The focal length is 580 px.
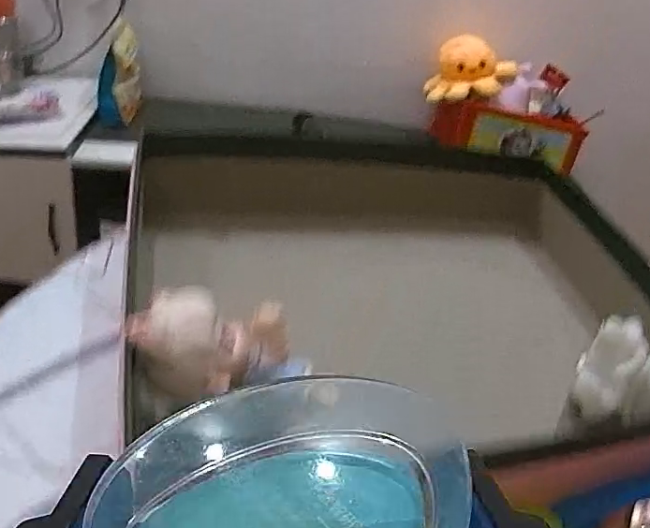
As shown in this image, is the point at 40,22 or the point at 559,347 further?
the point at 40,22

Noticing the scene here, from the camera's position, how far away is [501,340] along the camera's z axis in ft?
1.01

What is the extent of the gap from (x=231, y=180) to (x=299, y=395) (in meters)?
0.25

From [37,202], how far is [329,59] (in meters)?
0.76

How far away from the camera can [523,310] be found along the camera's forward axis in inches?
13.23

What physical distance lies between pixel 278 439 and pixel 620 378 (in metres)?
0.19

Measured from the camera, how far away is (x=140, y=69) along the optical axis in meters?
1.33

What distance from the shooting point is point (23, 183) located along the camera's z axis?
1069mm

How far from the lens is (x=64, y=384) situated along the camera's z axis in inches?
9.18

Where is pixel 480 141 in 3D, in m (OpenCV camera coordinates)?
(0.355, -0.281, 1.269)

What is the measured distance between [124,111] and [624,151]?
1.37 meters

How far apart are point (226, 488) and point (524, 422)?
198 mm

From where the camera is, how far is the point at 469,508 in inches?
3.92

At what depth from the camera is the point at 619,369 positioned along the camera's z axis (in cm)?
23.6

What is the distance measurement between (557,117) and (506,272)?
1.09 metres

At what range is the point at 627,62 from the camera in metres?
1.37

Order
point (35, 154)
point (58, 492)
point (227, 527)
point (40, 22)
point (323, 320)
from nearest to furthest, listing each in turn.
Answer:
point (227, 527)
point (58, 492)
point (323, 320)
point (35, 154)
point (40, 22)

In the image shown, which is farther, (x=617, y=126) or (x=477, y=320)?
(x=617, y=126)

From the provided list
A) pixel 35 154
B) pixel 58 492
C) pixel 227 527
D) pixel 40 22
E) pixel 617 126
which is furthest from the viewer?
pixel 617 126

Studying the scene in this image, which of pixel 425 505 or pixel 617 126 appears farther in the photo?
pixel 617 126

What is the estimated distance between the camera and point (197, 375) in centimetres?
19.2

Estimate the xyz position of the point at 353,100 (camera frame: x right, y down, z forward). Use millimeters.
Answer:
(76, -413, 1421)

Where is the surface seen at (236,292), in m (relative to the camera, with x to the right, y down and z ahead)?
(-0.047, 0.015, 0.303)
